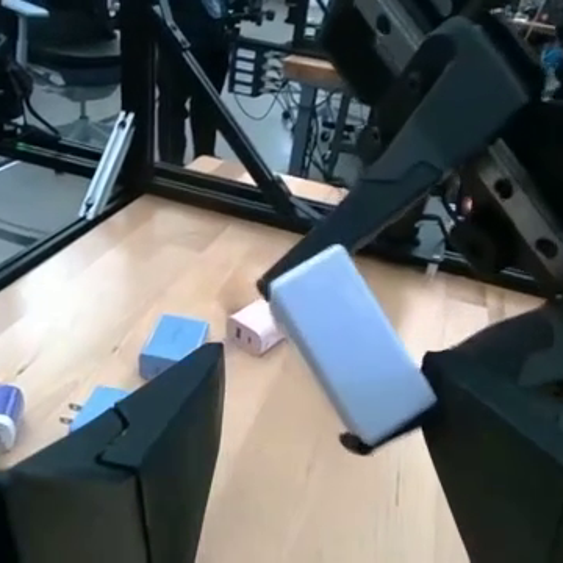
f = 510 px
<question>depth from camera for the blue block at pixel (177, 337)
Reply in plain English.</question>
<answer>The range from the camera to the blue block at pixel (177, 337) is 0.425 m.</answer>
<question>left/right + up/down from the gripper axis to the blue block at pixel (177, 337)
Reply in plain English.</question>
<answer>In the end effector's frame, pointing the fingers straight at the blue block at pixel (177, 337) calls for a shift of 0.095 m to the left and 0.140 m down.</answer>
